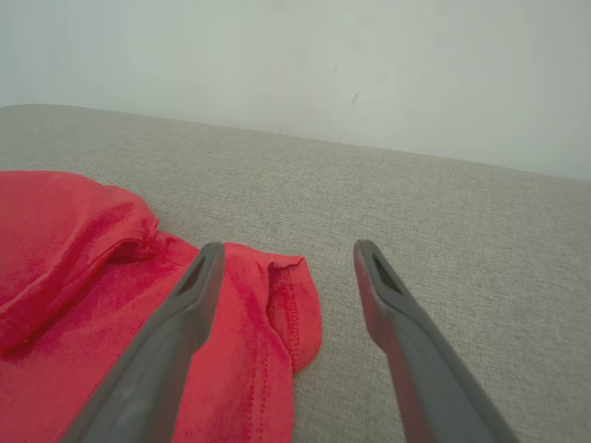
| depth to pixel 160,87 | 569 mm |
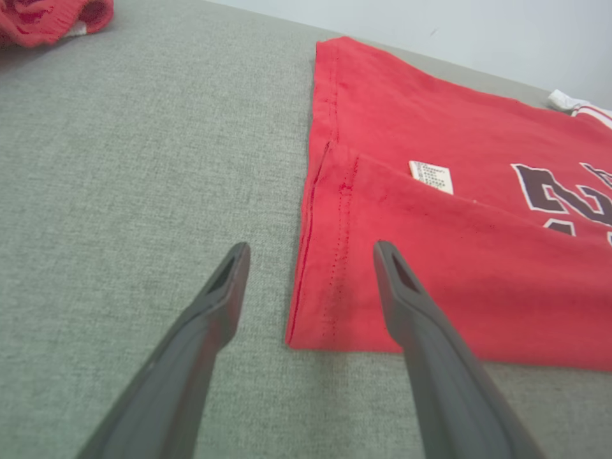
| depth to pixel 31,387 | 93 mm |
